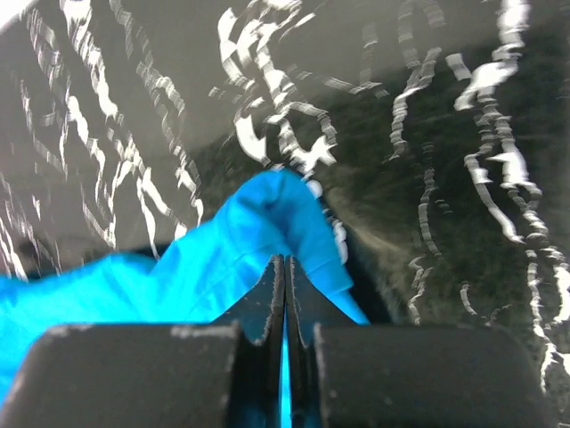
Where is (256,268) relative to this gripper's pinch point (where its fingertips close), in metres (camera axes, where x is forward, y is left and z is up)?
(0.035, 0.015, -0.007)

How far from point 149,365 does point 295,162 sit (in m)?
0.162

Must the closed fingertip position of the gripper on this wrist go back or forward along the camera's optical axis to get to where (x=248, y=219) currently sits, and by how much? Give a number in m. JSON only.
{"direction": "forward", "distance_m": 0.033}

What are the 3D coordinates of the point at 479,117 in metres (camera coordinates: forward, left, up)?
(0.146, -0.081, 0.043)

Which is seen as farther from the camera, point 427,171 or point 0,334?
point 0,334

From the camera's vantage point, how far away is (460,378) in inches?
1.23

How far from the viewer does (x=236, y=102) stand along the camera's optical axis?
7.58 inches

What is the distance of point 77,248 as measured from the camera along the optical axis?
0.947ft

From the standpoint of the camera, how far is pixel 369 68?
16.0 cm

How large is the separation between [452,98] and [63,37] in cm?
24.9

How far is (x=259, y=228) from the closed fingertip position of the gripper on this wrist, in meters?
0.037

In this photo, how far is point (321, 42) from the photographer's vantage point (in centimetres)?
16.5

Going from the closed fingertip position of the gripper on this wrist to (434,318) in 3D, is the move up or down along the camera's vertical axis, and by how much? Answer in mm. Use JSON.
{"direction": "down", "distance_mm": 32}

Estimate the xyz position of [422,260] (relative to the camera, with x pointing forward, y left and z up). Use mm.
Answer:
(172, -66, -21)

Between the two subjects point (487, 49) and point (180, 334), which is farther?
point (487, 49)

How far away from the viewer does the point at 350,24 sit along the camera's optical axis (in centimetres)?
15.8

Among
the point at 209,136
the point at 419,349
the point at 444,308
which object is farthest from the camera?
the point at 209,136

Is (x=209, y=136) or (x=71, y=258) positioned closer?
(x=209, y=136)

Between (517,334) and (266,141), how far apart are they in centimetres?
15.6

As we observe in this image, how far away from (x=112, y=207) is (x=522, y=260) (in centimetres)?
25.8

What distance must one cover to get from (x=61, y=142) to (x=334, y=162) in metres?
0.215

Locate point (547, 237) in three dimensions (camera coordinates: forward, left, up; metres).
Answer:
(0.147, -0.111, -0.008)

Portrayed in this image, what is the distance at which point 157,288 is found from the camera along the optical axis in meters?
0.235

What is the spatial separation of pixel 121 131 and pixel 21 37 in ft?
0.361

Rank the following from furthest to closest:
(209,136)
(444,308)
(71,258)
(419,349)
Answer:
(71,258)
(209,136)
(444,308)
(419,349)

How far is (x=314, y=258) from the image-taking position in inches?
7.01

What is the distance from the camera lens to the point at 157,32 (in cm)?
20.2
